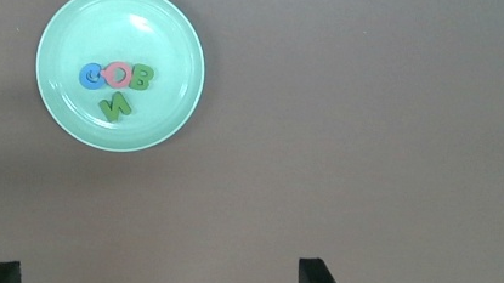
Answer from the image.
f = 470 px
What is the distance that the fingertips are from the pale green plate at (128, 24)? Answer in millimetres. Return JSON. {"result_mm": 435}
